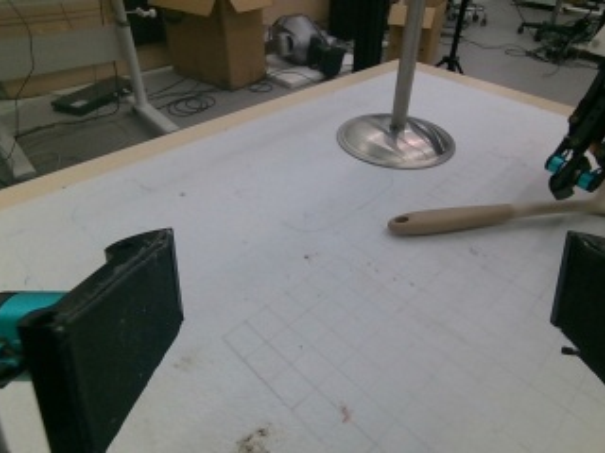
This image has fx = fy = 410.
Query: What distance is there between the spot at pixel <483, 406> and the spot at pixel <150, 255> (centimetres)? Digits only.
Result: 24.1
Query: What's the camera depth reading for the spot at pixel <564, 70> (centimetres)? Digits only.
Result: 270.4
Query: Estimate the depth separation of the spot at pixel <426, 91> relative to the spot at pixel <503, 406>. (Unit: centimetres) Digits only.
Result: 41.5
Query: How much more distant from the viewpoint is the spot at pixel <188, 218> than the spot at pixel <150, 255> (centimetres)? Digits only.
Result: 31.4
Query: If I'm looking through this camera, how far away is the spot at pixel <585, 63> (centimetres)? Digits only.
Result: 283.8
Query: Guess how far the spot at pixel <483, 406> is from the lens. (Unit: centimetres) Digits only.
Result: 24.5
